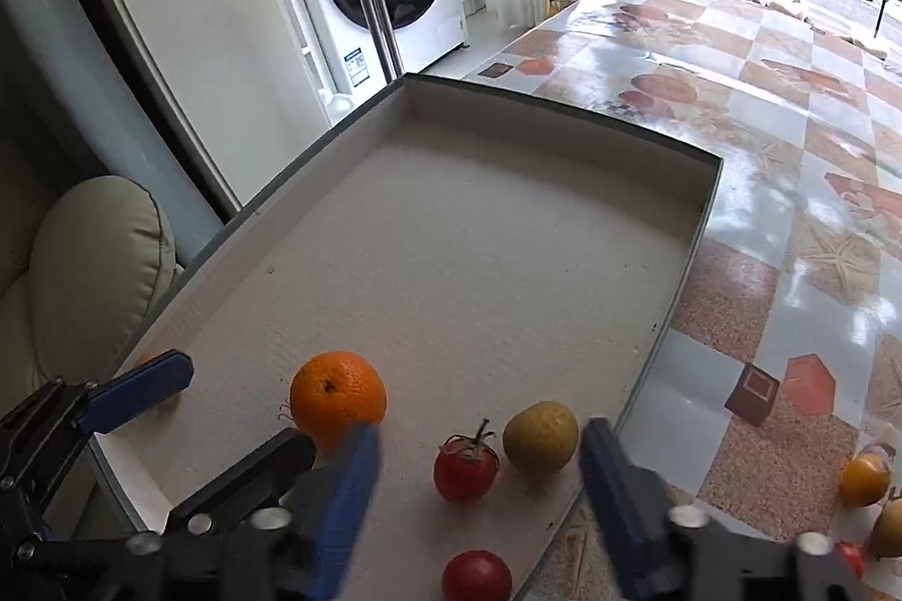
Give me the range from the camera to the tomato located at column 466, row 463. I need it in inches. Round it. 6 inches
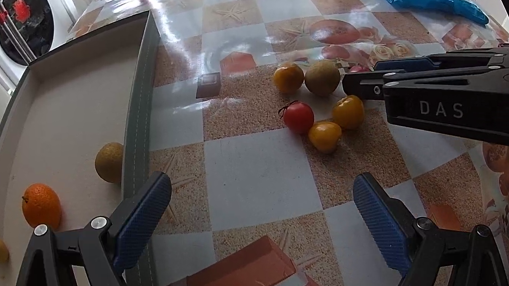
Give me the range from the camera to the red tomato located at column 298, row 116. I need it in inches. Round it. 6 inches
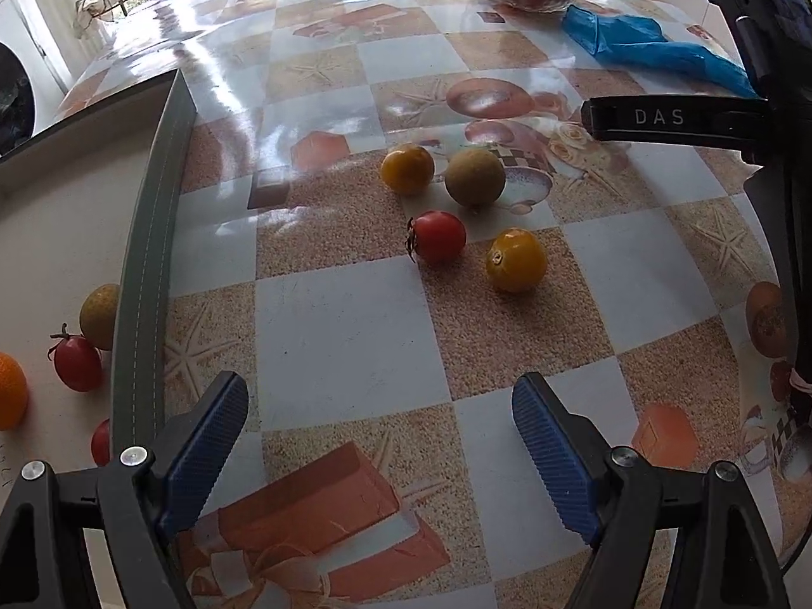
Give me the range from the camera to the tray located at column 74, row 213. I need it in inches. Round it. 7 inches
